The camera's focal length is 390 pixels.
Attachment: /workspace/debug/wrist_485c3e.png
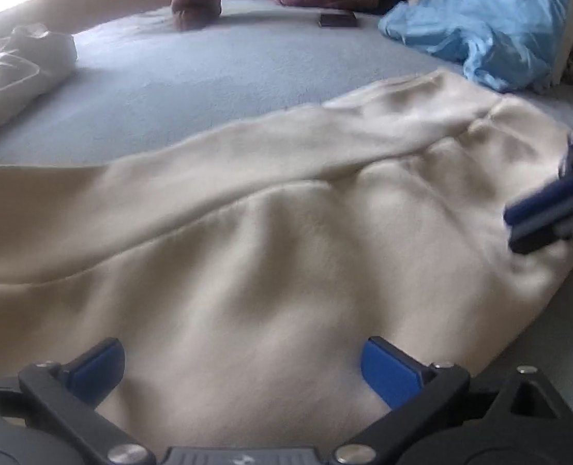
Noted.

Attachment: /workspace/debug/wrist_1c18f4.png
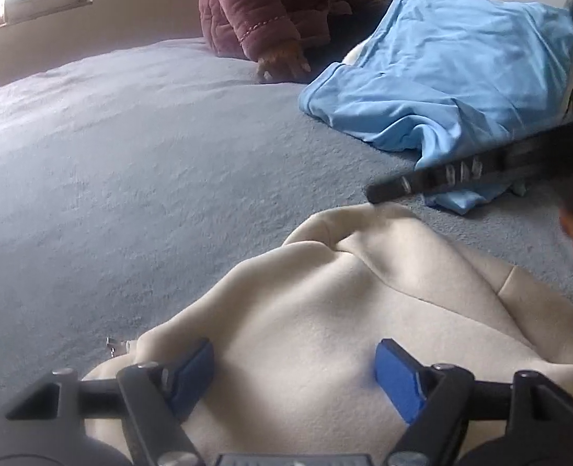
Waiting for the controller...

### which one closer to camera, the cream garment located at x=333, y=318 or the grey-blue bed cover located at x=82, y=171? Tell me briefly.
The nearer one is the cream garment.

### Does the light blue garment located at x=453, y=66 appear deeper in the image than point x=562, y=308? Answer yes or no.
Yes

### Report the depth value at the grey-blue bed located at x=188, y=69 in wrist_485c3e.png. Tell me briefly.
Looks like 0.455 m.

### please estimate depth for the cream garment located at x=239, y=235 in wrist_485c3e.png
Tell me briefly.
0.188 m, roughly.

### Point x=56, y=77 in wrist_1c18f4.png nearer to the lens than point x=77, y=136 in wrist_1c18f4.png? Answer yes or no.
No

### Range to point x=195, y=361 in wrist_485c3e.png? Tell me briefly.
Approximately 0.145 m.

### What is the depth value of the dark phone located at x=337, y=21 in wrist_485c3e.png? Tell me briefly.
Roughly 0.677 m.

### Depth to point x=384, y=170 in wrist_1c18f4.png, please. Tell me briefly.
The camera is 0.376 m from point x=384, y=170 in wrist_1c18f4.png.

